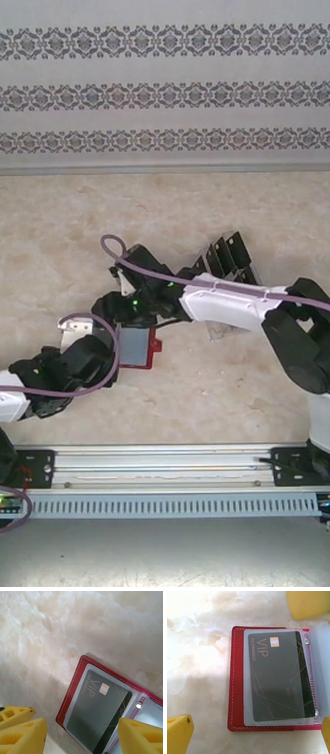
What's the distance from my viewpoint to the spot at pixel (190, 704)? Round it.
13 centimetres
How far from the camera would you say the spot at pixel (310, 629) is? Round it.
14 centimetres
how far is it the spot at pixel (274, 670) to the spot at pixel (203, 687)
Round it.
7 centimetres
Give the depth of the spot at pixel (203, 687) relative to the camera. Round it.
13 centimetres
